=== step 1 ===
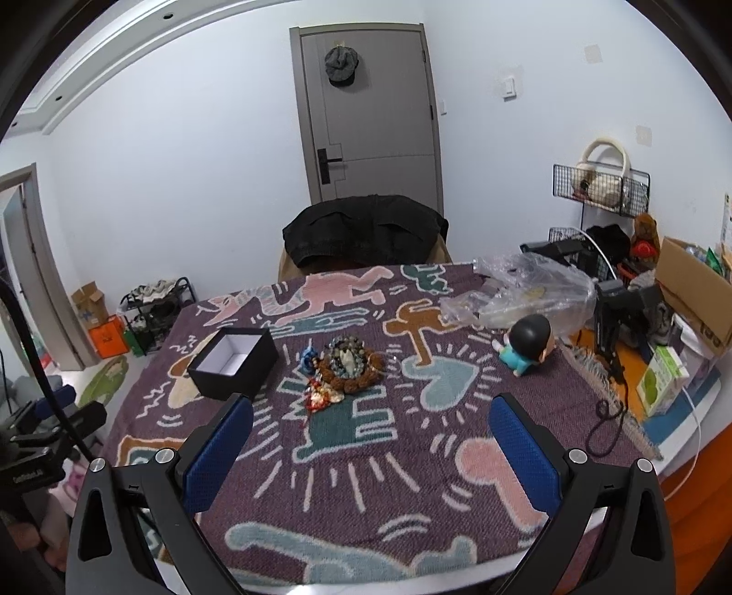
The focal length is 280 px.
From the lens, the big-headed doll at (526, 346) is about 0.327 metres away.
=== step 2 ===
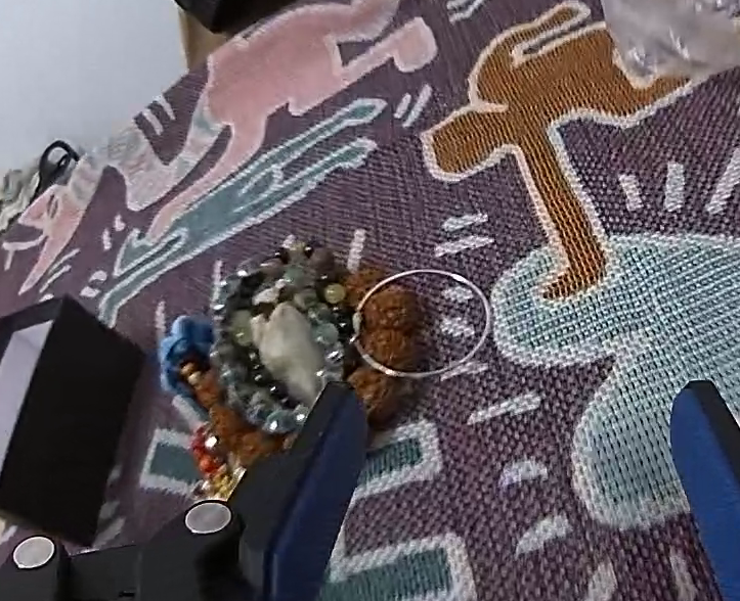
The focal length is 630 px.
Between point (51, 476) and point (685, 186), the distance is 0.302 metres.
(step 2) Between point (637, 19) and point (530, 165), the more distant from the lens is point (530, 165).
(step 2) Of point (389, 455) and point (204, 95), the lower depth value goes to point (389, 455).
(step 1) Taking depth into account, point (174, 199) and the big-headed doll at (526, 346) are 2.110 metres apart.
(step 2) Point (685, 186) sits 0.210 metres from the camera.
